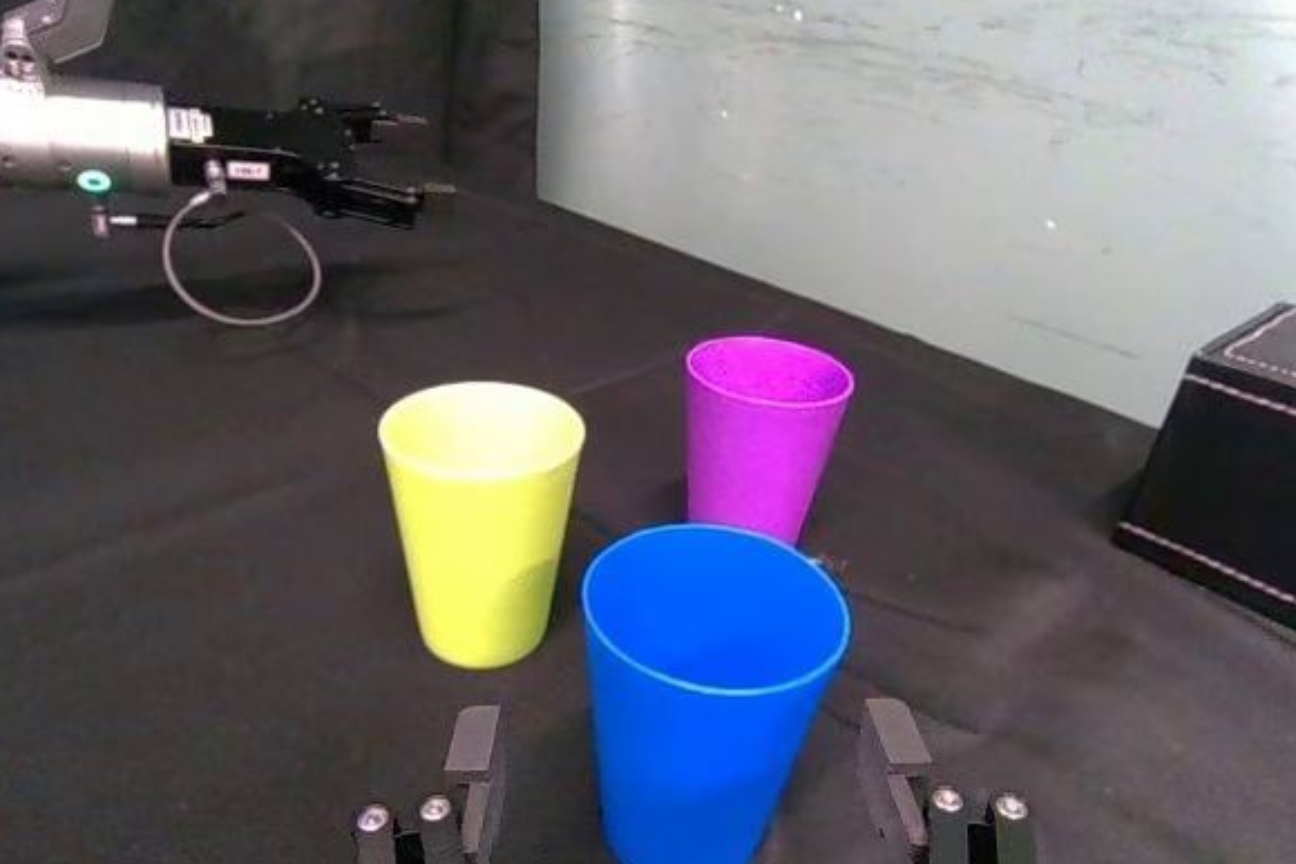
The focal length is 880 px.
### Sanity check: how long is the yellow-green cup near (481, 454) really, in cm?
Around 10 centimetres long.

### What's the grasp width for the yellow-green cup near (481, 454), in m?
About 0.05 metres across.

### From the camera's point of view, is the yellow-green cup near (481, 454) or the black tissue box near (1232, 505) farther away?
The black tissue box is more distant.

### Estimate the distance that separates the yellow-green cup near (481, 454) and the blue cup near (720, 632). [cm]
Roughly 11 centimetres in a straight line.

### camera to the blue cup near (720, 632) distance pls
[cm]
25 centimetres, roughly.

